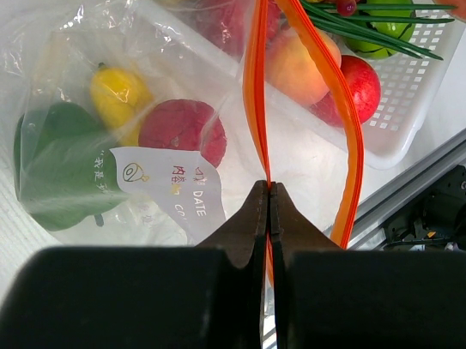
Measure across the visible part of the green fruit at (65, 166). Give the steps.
Real size ≈ 10.1 cm
Edge pixels: (53, 104), (76, 223)
Size in pixels = √((76 − 53)² + (223 − 104)²) = 121 px
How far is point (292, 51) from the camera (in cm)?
29.9
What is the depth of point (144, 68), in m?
0.301
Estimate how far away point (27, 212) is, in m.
0.281
